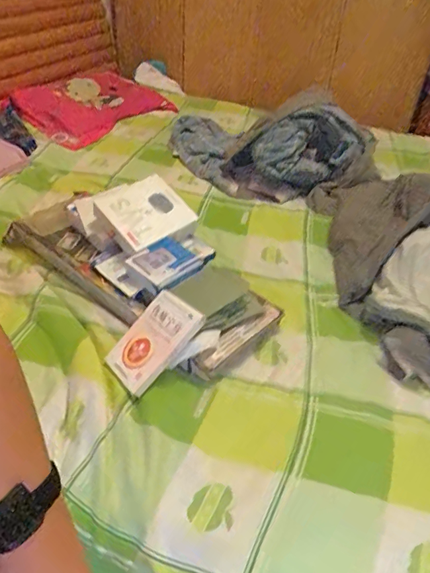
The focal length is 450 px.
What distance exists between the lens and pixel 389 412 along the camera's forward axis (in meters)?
0.738

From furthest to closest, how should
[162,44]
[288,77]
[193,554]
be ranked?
[162,44] → [288,77] → [193,554]

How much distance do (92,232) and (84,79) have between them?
93.9cm

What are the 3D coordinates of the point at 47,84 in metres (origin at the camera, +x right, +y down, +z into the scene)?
(-0.627, -0.755, 1.674)

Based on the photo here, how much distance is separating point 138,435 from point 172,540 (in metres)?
0.154

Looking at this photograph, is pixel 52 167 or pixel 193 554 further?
pixel 52 167

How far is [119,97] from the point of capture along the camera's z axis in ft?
5.553

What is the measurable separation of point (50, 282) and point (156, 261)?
0.251 metres

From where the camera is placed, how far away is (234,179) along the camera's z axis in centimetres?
126.1

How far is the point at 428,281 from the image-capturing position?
87.0cm

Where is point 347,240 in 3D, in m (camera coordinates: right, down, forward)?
(0.352, -0.122, 1.188)

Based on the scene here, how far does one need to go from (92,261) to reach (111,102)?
0.994 metres

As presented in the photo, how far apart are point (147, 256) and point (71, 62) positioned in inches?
46.03

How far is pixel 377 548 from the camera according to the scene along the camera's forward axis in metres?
0.679

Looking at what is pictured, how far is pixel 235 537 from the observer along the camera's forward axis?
60.6cm

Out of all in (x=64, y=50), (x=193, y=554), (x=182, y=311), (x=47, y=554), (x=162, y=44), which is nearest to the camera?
(x=47, y=554)

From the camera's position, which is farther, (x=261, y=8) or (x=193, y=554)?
(x=261, y=8)

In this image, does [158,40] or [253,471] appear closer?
[253,471]

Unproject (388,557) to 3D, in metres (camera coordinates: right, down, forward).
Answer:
(0.259, 0.404, 0.668)

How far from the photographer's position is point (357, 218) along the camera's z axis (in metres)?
1.159

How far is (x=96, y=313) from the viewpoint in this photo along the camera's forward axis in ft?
2.861

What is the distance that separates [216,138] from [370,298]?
0.704 m

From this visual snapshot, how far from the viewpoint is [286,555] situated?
0.752 m
